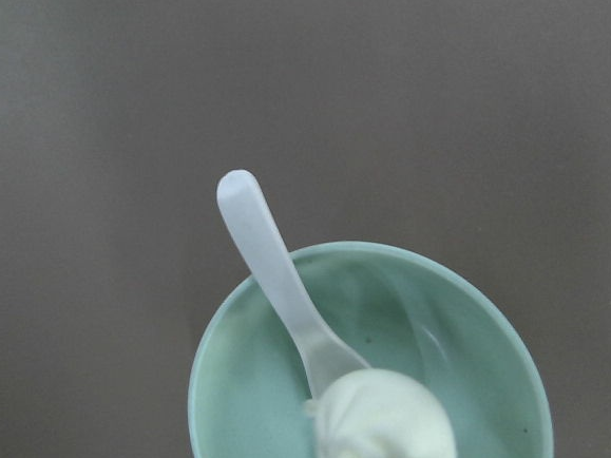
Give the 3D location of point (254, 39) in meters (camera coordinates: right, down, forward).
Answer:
(-0.026, -0.098, 0.254)

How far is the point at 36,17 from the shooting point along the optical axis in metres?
0.293

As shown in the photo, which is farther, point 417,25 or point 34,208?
point 34,208

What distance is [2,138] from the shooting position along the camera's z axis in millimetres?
298

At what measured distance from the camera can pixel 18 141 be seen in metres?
0.294

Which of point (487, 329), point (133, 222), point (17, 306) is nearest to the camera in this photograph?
point (487, 329)

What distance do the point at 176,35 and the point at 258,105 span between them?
63 mm

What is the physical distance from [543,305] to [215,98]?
18.9cm

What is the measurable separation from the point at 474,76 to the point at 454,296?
3.98 inches

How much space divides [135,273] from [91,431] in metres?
0.095

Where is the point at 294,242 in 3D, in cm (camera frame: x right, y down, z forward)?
(-0.5, 0.7, 24.6)

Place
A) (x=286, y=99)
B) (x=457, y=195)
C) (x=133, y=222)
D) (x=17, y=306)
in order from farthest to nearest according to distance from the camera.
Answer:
(x=17, y=306), (x=133, y=222), (x=286, y=99), (x=457, y=195)

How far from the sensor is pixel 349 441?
18.9 centimetres

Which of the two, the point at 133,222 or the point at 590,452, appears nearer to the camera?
the point at 590,452

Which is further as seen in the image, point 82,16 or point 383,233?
point 82,16

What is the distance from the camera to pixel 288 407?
0.226m

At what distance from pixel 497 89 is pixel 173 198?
0.559 ft

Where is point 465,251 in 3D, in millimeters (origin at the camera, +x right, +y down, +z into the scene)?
(73, 10, 224)

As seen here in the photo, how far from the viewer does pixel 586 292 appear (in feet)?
0.693

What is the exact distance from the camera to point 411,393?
0.207 meters

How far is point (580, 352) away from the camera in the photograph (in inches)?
8.28

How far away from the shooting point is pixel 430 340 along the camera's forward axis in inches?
8.50

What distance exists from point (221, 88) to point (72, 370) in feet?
0.599
